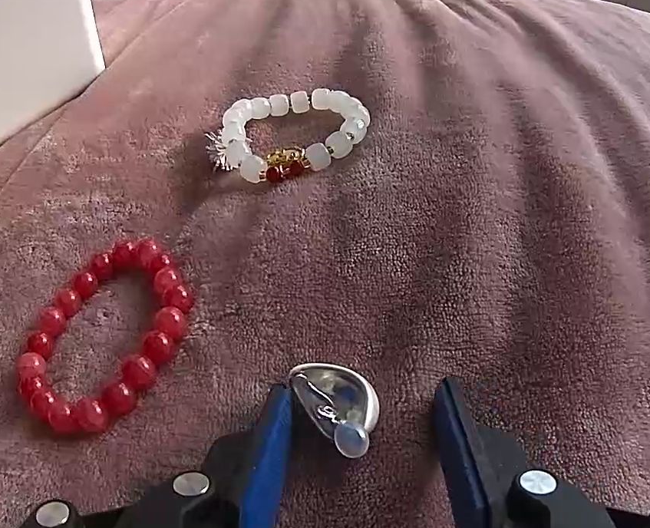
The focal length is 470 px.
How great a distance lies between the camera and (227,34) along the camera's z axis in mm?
268

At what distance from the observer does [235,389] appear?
124 mm

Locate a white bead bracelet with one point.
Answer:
(295, 134)

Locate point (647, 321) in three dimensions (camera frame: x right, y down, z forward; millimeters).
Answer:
(102, 18, 124)

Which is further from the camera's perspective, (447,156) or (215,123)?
(215,123)

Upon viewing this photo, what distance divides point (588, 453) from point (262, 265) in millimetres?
113

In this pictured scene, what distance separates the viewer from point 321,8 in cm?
29.2

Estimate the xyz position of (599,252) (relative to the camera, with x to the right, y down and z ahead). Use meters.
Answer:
(0.092, -0.004, 0.140)

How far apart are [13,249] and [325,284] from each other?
129mm

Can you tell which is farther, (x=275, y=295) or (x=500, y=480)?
(x=275, y=295)

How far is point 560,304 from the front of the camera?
0.130 meters

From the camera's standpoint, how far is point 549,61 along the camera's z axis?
0.231 metres

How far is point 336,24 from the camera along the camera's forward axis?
272mm

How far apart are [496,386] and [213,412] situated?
77 millimetres

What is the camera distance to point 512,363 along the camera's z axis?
0.121 m

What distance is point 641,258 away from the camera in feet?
0.462

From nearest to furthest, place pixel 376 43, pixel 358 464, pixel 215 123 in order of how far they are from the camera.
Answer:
pixel 358 464, pixel 215 123, pixel 376 43

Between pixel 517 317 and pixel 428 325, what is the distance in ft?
0.088

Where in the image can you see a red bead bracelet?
[106, 333]
